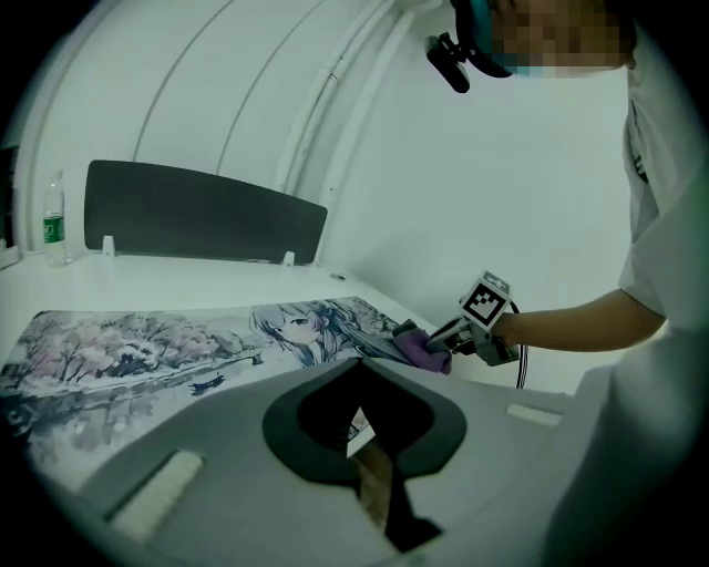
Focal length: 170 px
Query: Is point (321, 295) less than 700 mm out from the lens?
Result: Yes.
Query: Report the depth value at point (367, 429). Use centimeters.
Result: ~16.3 cm.
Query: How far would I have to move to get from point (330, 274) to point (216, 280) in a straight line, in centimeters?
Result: ~42.9 cm.
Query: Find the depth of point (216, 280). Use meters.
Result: ~0.345 m.
